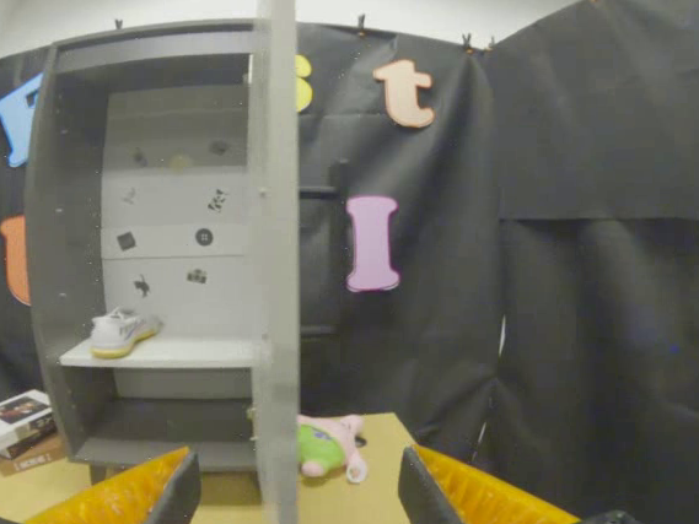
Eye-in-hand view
Which has more distance from the camera: the surface at x=446, y=279 or the grey shoe cabinet at x=73, y=258?
the surface at x=446, y=279
What's the depth of the surface at x=494, y=194 in this frame (cm)?
approximately 125.7 cm
Depth estimate for the surface at x=191, y=302, please. I need it in cm.
approximately 82.5 cm
Can you tell me which is farther away, the surface at x=208, y=388 or the surface at x=356, y=228?
the surface at x=356, y=228
Which is nearer to the camera, would you say: the surface at x=423, y=107 or the surface at x=102, y=293?
the surface at x=102, y=293
What is the distance between the surface at x=494, y=194 and the grey shoe cabinet at x=73, y=258, measured point to point (cm)?
approximately 119.6 cm
